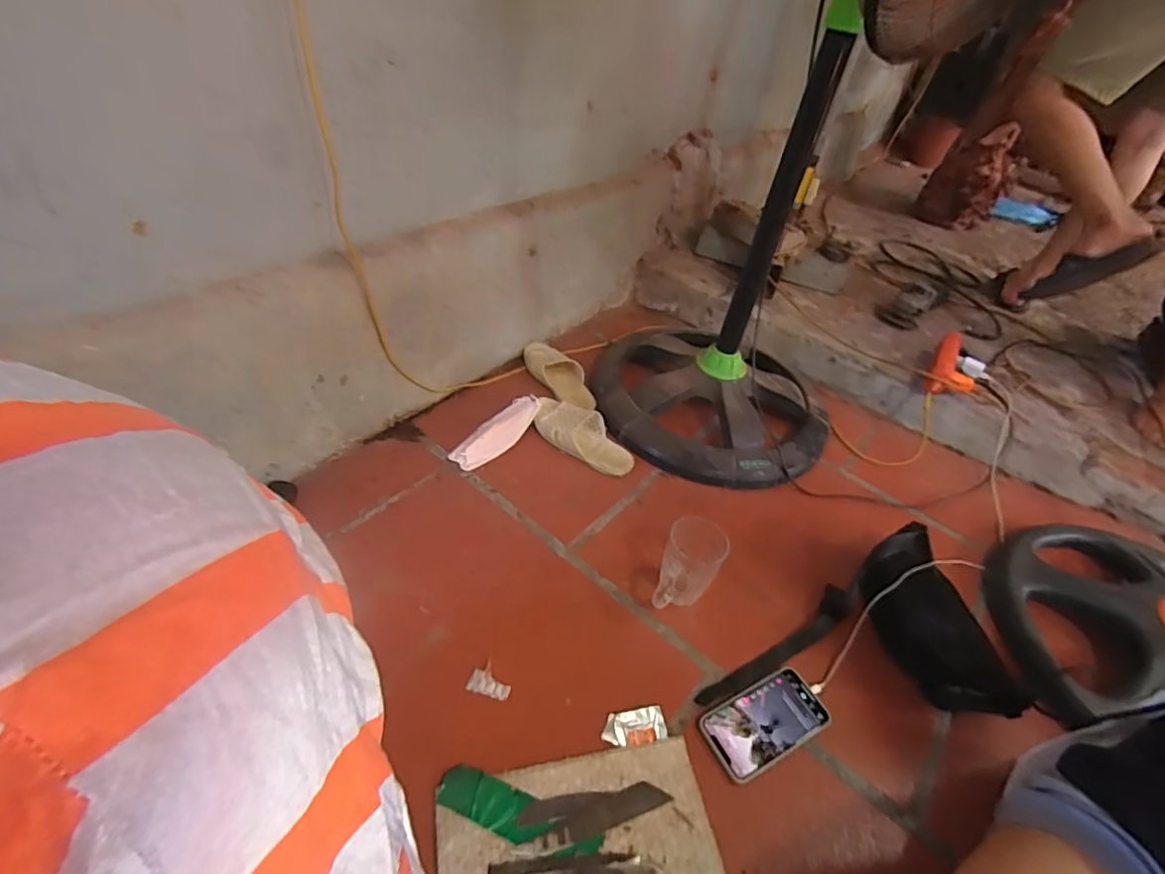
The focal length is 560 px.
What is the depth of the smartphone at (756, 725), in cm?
67.9
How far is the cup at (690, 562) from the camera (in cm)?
77.1
